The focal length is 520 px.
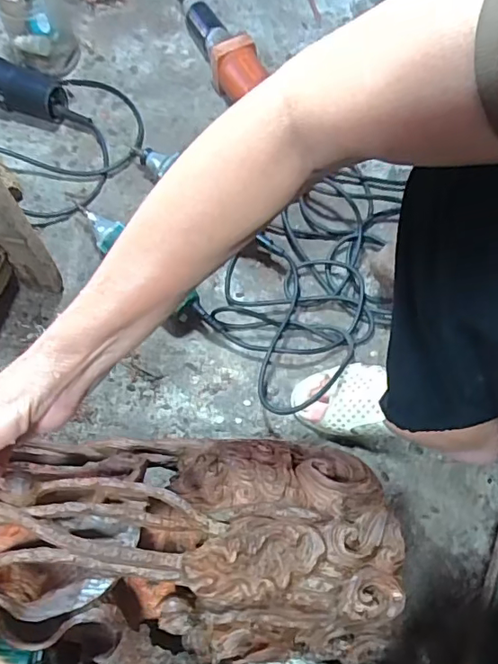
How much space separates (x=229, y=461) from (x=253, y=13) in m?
0.842

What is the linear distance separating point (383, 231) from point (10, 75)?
592 millimetres

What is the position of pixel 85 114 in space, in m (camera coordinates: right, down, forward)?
(-0.253, -0.327, 0.855)

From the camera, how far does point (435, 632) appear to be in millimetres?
539

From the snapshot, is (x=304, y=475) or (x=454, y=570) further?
(x=454, y=570)

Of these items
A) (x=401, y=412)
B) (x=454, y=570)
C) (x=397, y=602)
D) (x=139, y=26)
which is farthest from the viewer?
(x=139, y=26)

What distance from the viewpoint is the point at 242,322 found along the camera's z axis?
0.714 meters

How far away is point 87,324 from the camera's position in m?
0.333

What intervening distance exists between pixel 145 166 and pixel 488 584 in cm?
69.2

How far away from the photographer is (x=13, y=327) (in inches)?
27.59

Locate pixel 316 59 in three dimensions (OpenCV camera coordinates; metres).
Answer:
(0.035, -0.139, 0.300)

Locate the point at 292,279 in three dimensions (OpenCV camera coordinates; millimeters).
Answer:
(59, -67, 738)

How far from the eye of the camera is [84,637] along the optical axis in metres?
0.340

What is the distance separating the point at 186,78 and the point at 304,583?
2.629 feet

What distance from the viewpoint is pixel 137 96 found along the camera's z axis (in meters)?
0.872

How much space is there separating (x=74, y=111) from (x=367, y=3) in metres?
0.522

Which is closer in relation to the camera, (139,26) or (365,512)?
(365,512)

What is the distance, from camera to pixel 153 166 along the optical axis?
0.774m

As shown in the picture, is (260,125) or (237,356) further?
(237,356)

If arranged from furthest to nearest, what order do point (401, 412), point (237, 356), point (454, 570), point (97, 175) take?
point (97, 175) > point (237, 356) > point (454, 570) > point (401, 412)

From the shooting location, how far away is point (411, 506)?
60.1 centimetres

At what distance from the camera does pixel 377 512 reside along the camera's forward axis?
40.6 cm

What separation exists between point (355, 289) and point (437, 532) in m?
0.323
